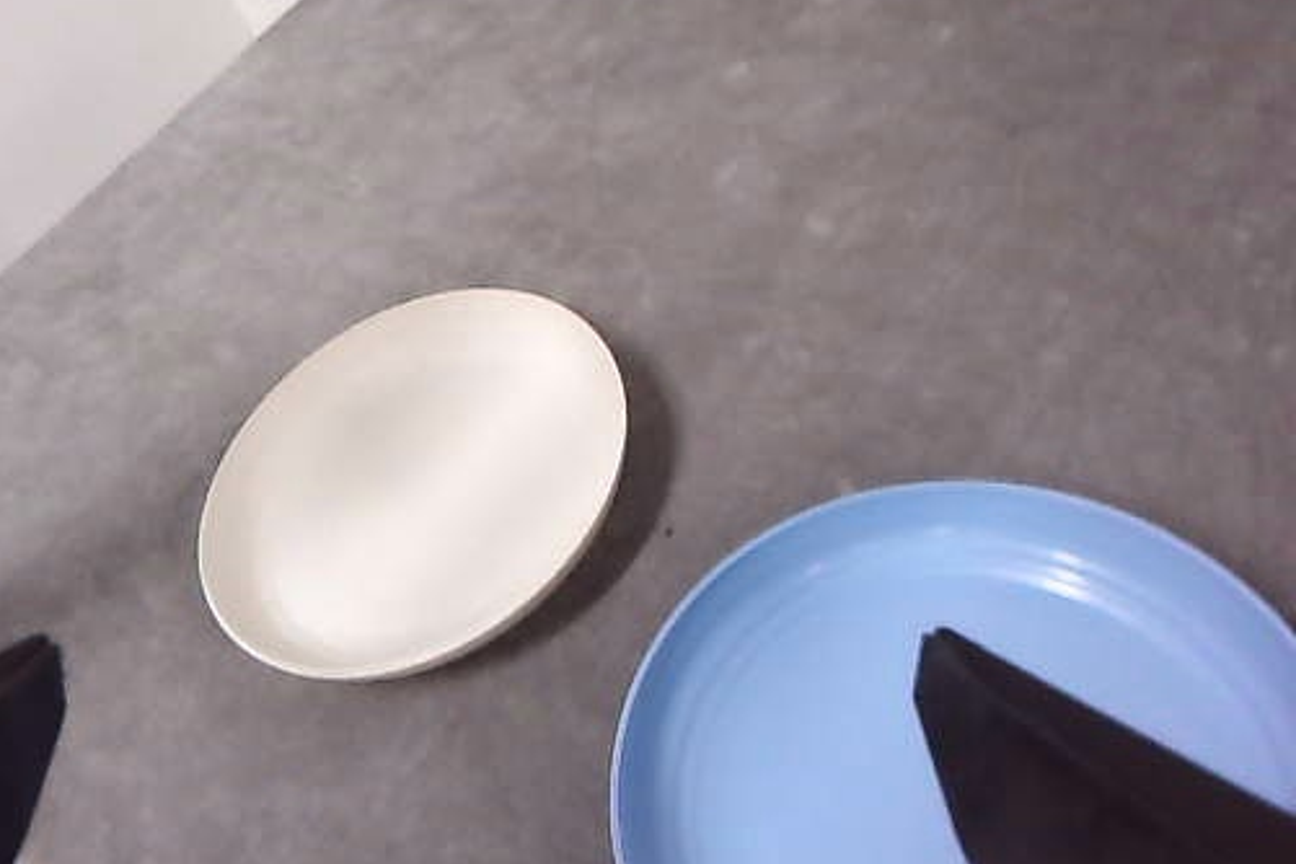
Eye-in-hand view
**Question:** Judging by the image, how wide do you think the white plate at pixel 420,479 is? [cm]
**Answer:** 20

**Question:** Please estimate how far the white plate at pixel 420,479 lies from the blue plate at pixel 808,756. [cm]
**Answer:** 21

**Question:** Which is the more distant of the blue plate at pixel 808,756 and the white plate at pixel 420,479?
**Answer:** white plate

